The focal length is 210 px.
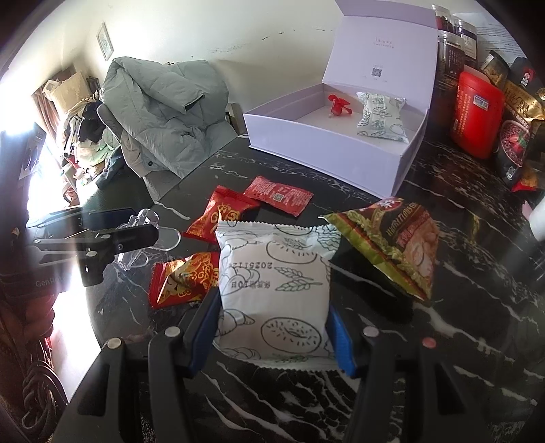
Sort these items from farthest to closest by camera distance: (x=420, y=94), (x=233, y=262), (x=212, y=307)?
(x=420, y=94) > (x=233, y=262) > (x=212, y=307)

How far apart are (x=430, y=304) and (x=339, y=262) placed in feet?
0.296

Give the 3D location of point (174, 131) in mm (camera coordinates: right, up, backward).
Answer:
(-337, 365, -610)

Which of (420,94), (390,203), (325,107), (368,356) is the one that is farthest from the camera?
(325,107)

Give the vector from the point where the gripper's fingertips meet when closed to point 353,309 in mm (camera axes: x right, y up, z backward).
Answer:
(62, -20, -15)

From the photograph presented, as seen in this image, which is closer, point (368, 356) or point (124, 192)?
point (368, 356)

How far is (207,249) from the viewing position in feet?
0.668

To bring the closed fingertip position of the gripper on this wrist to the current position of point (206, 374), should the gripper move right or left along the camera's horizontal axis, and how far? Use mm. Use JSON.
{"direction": "left", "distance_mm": 51}

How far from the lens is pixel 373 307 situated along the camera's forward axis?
0.141 metres

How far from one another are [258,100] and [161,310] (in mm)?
832

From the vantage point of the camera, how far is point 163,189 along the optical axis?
69.3 centimetres

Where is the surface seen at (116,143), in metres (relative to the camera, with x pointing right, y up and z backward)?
(-1.383, 0.827, -1.362)

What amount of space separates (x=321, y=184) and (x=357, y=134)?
14.2 cm

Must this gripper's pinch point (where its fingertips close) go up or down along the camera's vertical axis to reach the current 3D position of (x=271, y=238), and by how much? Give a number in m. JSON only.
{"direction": "up", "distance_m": 0.035}

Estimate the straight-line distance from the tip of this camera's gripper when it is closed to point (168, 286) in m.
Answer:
0.089

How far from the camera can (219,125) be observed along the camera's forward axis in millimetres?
807

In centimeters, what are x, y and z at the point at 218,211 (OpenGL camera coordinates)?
(-5.1, 2.3, -19.9)

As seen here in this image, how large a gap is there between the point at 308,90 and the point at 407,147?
261 millimetres

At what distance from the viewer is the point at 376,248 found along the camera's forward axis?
0.405ft

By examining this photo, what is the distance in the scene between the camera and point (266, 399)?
11.4 cm

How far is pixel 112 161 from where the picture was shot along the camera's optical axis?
2.313 feet

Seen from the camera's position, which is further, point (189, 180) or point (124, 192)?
point (124, 192)

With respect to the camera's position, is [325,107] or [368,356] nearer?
[368,356]

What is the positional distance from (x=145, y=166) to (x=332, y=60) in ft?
2.243

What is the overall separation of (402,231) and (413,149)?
15.7 centimetres

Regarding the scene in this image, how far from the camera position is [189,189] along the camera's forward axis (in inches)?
10.84

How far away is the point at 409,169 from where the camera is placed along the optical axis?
22.6 centimetres
